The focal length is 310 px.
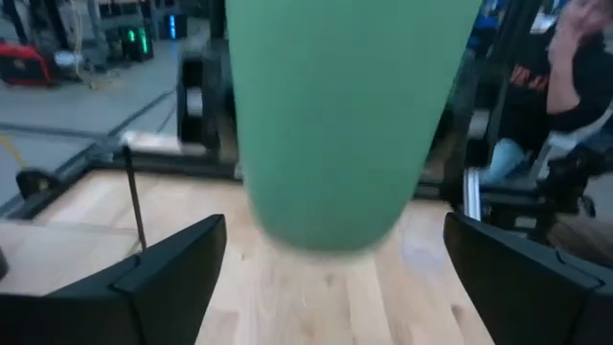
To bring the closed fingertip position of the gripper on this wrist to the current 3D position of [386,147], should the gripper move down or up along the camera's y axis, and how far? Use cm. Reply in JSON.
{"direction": "up", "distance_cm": 2.7}

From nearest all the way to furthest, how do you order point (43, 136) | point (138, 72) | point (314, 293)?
point (314, 293) < point (43, 136) < point (138, 72)

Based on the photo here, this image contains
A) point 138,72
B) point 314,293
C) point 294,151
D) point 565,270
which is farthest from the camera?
point 138,72

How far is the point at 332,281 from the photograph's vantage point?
0.438 metres

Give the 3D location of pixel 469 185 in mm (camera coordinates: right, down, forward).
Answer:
(303, 18, 580)

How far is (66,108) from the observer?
2.829 metres

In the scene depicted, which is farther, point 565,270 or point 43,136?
point 43,136

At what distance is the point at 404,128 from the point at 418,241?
0.485 metres

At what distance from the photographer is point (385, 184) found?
0.316ft

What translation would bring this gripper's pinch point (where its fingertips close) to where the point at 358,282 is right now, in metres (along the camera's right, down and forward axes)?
(0.061, 0.133, 0.332)

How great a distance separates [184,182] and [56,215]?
7.97 inches

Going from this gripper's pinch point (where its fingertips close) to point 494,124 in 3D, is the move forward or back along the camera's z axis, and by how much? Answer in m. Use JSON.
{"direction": "forward", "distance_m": 0.057}

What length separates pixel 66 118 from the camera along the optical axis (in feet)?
8.772

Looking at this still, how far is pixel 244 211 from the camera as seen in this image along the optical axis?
0.552m

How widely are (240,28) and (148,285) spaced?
65 millimetres

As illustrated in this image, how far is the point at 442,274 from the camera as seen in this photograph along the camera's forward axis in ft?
1.540

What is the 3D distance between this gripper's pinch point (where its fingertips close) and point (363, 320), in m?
0.329

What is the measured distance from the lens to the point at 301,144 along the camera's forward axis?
0.289 feet

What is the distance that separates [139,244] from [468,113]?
42.2cm

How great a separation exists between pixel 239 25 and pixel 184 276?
66 millimetres

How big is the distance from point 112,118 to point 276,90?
3.275m

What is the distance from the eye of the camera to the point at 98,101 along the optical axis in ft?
10.104

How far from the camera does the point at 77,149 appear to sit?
2309 millimetres

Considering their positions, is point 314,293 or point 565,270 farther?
point 314,293

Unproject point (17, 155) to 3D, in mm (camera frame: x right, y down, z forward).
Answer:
(-2030, -140, 2141)

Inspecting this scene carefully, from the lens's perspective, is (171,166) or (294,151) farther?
(171,166)

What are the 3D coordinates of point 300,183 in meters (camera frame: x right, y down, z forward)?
(-0.003, 0.002, 0.095)
